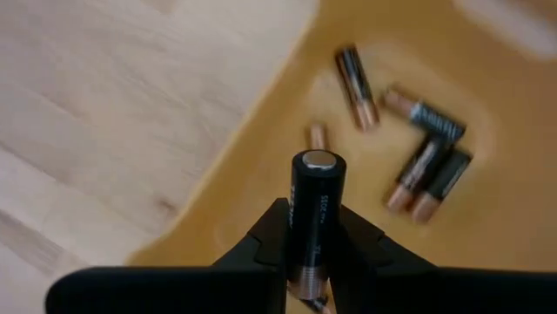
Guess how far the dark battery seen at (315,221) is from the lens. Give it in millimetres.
approximately 77 mm
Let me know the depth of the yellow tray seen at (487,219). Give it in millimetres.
approximately 172 mm
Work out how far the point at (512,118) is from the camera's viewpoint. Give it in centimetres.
approximately 16.5 cm
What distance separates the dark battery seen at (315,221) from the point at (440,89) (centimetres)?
approximately 13.7 cm
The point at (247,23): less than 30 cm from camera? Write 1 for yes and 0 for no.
1
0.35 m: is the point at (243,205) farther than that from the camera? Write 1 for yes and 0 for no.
0
